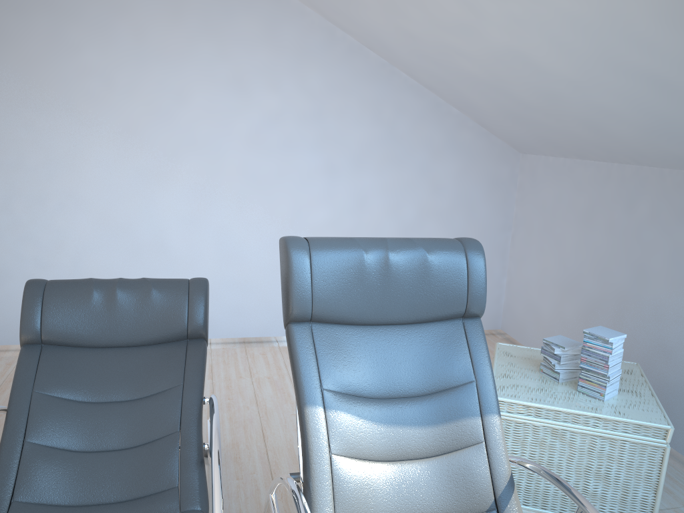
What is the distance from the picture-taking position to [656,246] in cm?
329

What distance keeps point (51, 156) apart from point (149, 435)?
8.21ft

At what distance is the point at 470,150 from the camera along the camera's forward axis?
4.57 meters

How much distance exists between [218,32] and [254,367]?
2.27 m

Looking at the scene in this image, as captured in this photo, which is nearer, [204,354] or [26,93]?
[204,354]

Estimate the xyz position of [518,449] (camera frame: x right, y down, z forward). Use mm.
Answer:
(782, 855, 2620)

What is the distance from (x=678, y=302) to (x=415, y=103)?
224 centimetres

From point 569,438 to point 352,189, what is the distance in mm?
2449

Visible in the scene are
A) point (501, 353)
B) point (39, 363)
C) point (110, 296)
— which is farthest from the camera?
point (501, 353)

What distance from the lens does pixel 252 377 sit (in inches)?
153

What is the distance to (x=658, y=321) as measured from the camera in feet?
10.7

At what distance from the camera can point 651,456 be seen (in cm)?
246

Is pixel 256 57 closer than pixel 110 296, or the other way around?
pixel 110 296

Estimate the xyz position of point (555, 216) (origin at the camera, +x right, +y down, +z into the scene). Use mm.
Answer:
(1521, -288, 4221)

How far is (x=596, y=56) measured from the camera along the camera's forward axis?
244cm

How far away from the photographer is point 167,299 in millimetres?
2495

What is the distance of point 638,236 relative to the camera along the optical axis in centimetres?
342

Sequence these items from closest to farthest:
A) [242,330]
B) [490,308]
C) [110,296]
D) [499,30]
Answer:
1. [110,296]
2. [499,30]
3. [242,330]
4. [490,308]

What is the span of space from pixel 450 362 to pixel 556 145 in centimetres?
243

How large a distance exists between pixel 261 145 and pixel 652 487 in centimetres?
309

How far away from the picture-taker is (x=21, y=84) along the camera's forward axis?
3.77 metres

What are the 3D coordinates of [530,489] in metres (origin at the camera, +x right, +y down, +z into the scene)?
(0.84, 1.04, 2.65)

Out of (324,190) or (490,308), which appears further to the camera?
(490,308)
